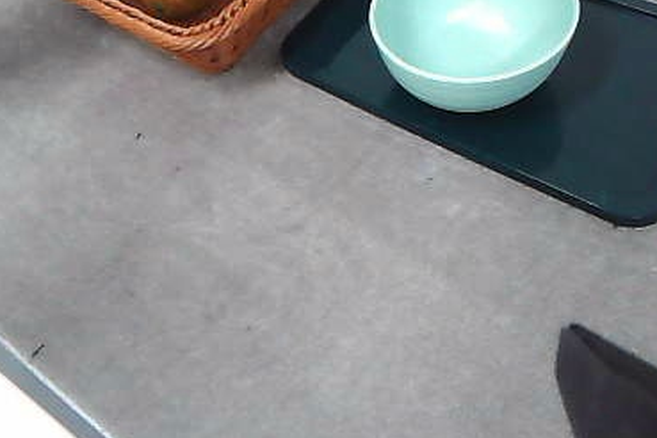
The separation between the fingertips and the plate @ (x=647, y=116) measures 42cm.
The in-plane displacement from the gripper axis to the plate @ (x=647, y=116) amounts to 23cm to the right and 8cm down.
